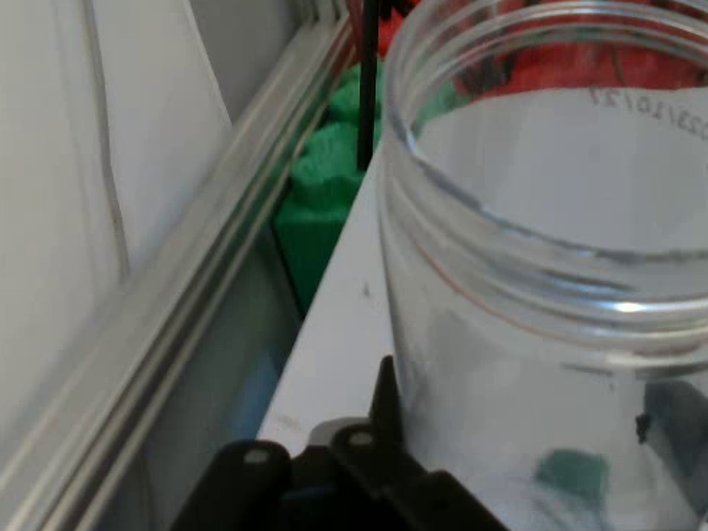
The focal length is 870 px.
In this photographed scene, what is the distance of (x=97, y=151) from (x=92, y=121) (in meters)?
0.03

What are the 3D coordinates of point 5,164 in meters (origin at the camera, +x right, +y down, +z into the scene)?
(-0.257, -0.075, 0.651)

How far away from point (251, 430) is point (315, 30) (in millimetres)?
502

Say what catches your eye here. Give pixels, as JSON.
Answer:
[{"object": "jar", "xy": [600, 275]}]

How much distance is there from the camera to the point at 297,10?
113.8 centimetres

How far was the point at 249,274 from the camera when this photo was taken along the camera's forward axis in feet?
3.27

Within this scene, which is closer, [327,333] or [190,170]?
[327,333]

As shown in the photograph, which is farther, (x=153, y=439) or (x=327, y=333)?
(x=153, y=439)

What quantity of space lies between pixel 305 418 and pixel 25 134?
315mm

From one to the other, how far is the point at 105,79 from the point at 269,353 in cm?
41.6

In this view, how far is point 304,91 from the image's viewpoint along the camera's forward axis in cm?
98.5

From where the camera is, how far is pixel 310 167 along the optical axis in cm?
91.6

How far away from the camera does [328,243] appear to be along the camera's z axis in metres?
0.92

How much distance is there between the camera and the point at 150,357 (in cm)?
67.1

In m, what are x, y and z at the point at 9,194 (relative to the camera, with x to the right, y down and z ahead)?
(-0.255, -0.053, 0.654)

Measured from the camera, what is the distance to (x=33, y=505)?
569 millimetres

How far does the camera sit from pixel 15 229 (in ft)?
2.17

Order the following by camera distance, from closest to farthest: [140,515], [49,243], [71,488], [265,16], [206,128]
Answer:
[71,488] < [49,243] < [140,515] < [206,128] < [265,16]
